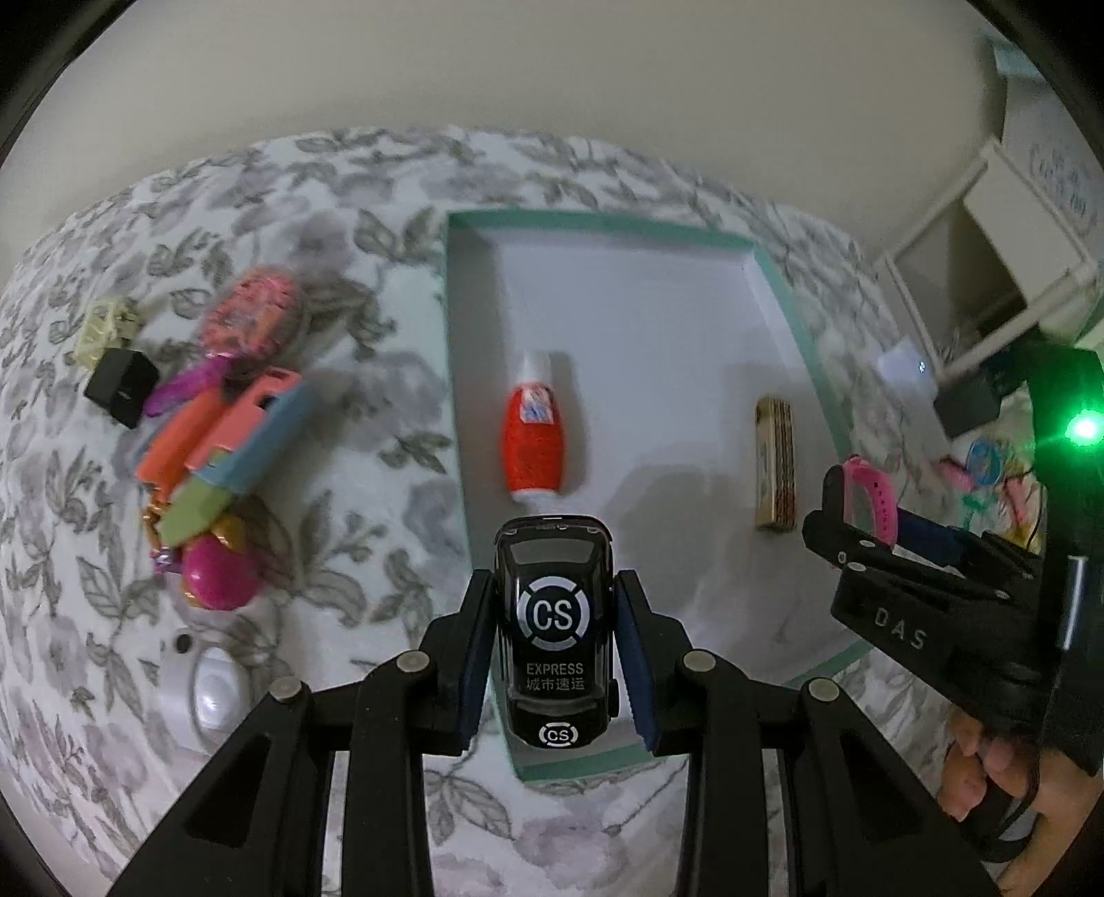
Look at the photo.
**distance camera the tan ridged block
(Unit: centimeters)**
21.3 cm

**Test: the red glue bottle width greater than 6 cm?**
no

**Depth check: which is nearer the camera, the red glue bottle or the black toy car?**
the black toy car

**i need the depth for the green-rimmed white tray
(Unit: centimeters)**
24.1 cm

